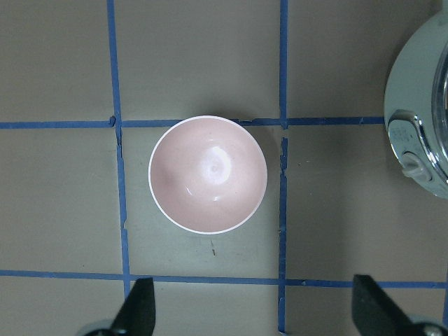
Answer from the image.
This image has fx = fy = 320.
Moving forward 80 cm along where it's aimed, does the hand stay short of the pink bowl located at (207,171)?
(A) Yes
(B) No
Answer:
(B) No
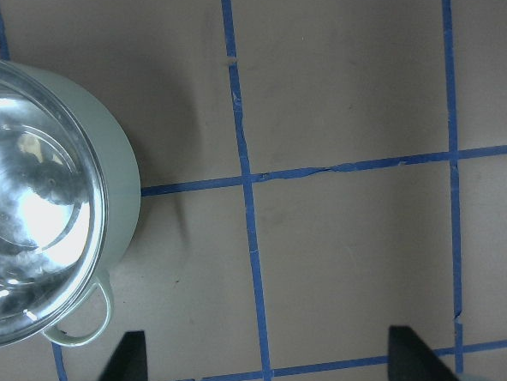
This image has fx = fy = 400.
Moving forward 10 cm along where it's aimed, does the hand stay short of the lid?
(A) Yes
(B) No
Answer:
(A) Yes
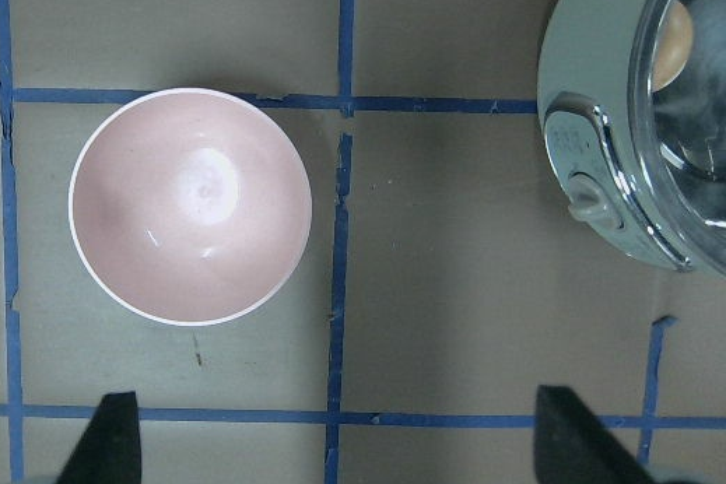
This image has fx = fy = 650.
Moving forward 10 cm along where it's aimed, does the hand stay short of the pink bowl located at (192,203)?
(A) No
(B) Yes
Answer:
(B) Yes
